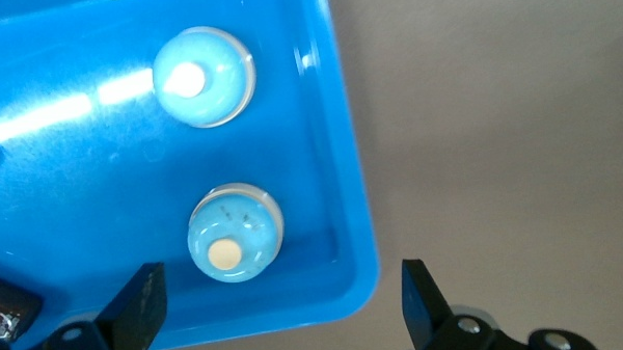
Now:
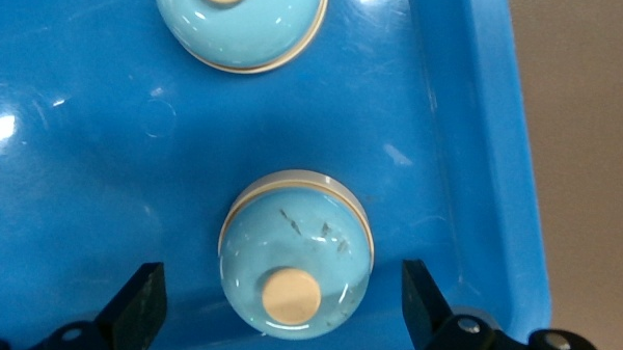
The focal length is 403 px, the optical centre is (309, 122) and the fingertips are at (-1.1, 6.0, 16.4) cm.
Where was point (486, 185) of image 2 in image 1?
[338, 192]
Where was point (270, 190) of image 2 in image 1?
[218, 195]
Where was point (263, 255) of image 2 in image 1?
[210, 232]
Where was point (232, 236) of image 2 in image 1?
[195, 222]
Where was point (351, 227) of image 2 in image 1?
[262, 216]
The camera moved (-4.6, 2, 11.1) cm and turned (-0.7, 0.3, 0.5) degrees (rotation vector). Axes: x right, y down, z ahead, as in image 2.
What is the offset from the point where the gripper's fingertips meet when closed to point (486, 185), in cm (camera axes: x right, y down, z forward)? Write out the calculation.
Match in image 1: (338, 192)
Lens distortion: small
With the camera's turn undone = (338, 192) rotated by (0.7, -0.3, -0.5) degrees = (336, 187)
Disparity in x = 336 - 486 = -150 px
Pixels from centre = 336 - 309 = 27 px
Depth = (focal length × move right - pixels from centre × move ahead) / disparity = (403 × (-4.6) - 27 × 11.1) / (-150) = (-1853.8 - 299.7) / (-150) = -2153.5 / (-150) = 14.4 cm
Right of the camera = (x - centre x) × depth / focal length = (486 - 309) × 14.4 / 403 = 6.3 cm
Down from the camera = (y - centre y) × depth / focal length = (185 - 122) × 14.4 / 403 = 2.3 cm
Offset = (right, down, depth) - fingertips = (6.3, 2.3, 14.4) - (-1.1, 6.0, 16.4) = (7.4, -3.7, -2.0) cm
Between the fingers? no
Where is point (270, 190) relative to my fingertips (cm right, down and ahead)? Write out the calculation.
Match in image 1: (218, 195)
Lens distortion: small
With the camera's turn undone = (218, 195) rotated by (0.7, -0.3, -0.5) degrees = (217, 191)
Disparity in x = 217 - 270 = -53 px
Pixels from centre = 217 - 309 = -92 px
Depth = (focal length × move right - pixels from centre × move ahead) / disparity = (403 × (-4.6) - (-92) × 11.1) / (-53) = (-1853.8 - (-1021.2)) / (-53) = -832.6 / (-53) = 15.7 cm
Right of the camera = (x - centre x) × depth / focal length = (270 - 309) × 15.7 / 403 = -1.5 cm
Down from the camera = (y - centre y) × depth / focal length = (190 - 122) × 15.7 / 403 = 2.6 cm
Offset = (right, down, depth) - fingertips = (-1.5, 2.6, 15.7) - (-1.1, 6.0, 16.4) = (-0.4, -3.4, -0.7) cm
Between the fingers? no
